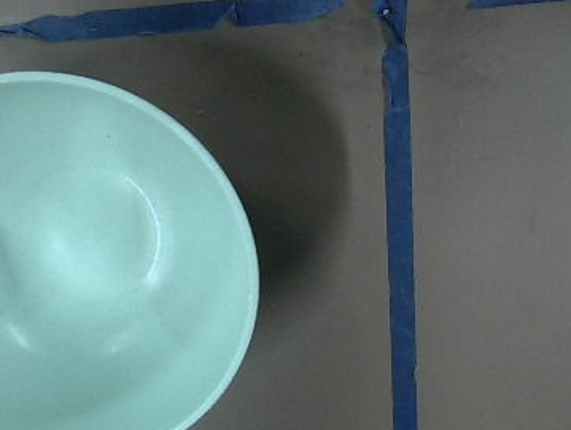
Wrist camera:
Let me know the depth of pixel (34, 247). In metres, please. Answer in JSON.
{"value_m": 0.285}
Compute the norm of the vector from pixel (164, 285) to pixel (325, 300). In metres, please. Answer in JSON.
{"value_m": 0.064}
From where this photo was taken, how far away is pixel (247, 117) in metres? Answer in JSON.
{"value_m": 0.274}
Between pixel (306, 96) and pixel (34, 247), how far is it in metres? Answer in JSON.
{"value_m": 0.121}
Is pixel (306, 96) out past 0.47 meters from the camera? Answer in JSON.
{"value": false}
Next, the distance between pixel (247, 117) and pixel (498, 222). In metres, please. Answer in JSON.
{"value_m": 0.105}
